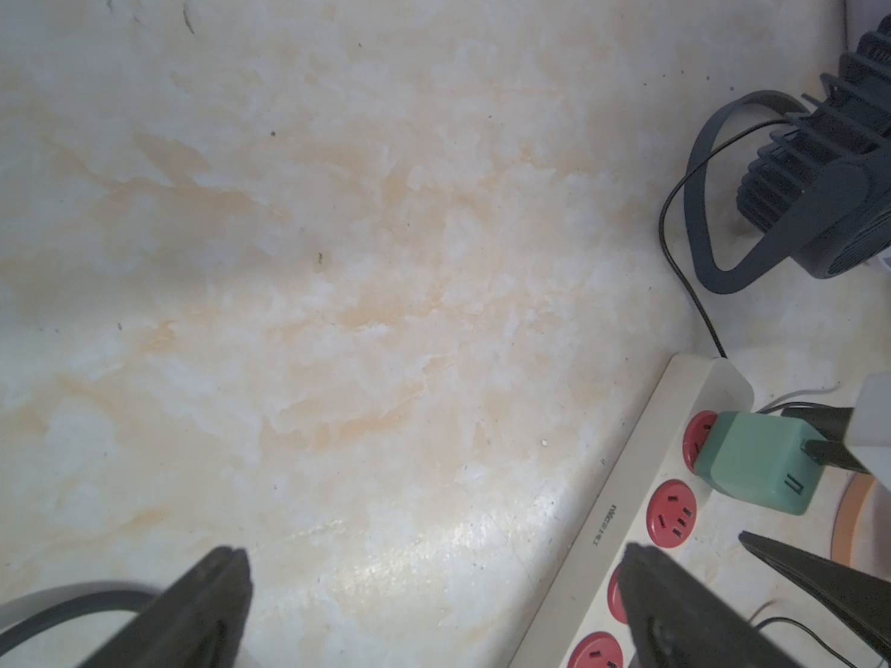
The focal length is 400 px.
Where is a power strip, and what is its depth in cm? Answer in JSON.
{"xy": [579, 631], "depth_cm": 21.2}
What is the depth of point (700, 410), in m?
0.238
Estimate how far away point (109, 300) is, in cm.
16.4
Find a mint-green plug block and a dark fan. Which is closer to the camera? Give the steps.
Mint-green plug block: at (754, 464), depth ≈ 21.0 cm
Dark fan: at (874, 162), depth ≈ 17.9 cm
Depths: 17.9 < 21.0
Answer: dark fan
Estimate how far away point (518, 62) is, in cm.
22.0
